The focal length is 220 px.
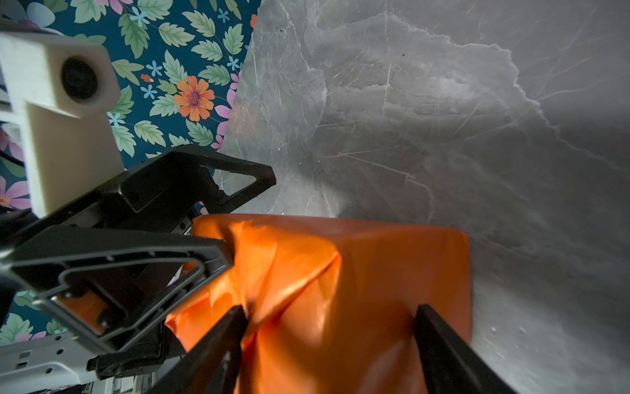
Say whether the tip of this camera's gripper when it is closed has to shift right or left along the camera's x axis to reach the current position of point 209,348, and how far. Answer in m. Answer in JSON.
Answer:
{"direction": "left", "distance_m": 0.036}

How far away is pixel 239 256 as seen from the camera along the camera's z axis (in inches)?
4.01

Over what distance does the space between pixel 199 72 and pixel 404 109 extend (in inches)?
23.65

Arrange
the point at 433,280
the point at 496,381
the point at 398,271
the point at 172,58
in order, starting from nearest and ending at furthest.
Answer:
the point at 496,381
the point at 398,271
the point at 433,280
the point at 172,58

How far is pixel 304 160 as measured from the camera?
1.003ft

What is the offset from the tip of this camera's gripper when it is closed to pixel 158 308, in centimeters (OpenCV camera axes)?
(-8.6, 0.6, 1.6)

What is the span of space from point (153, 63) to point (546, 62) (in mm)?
706

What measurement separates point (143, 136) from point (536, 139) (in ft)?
2.38

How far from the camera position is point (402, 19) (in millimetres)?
227

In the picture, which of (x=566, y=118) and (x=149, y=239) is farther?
(x=566, y=118)

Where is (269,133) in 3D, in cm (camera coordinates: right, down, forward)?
(-11.0, -9.6, 39.7)

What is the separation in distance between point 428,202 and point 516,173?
0.191ft

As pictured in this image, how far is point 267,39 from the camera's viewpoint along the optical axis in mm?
484

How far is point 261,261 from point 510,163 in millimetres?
162

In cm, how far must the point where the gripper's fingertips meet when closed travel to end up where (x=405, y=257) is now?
4.1

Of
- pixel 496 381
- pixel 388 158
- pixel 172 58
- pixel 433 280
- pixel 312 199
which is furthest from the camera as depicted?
pixel 172 58

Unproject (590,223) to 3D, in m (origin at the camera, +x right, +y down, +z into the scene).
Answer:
(0.137, 0.017, 0.116)

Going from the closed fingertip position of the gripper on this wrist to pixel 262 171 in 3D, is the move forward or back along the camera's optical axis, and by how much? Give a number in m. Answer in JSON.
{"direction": "forward", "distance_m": 0.079}

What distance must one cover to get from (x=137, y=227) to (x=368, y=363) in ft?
0.54

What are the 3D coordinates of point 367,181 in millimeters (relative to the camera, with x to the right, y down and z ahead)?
(38, -8, 223)

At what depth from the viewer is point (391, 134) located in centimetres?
21.3

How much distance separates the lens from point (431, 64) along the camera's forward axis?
196mm

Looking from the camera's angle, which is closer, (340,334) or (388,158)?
(340,334)

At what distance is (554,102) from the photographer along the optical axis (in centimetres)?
13.4

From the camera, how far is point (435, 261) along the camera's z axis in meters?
0.12

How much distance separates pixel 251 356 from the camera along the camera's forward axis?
7.7 centimetres

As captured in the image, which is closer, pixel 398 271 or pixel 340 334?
pixel 340 334
